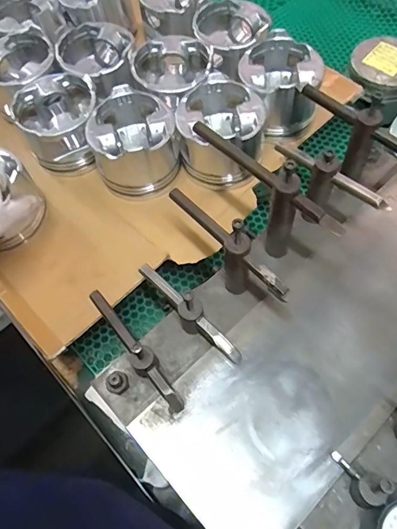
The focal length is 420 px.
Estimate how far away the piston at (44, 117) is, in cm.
51.5
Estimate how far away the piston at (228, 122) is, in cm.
49.4
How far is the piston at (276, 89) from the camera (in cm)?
52.1
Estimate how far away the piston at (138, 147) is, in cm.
49.1
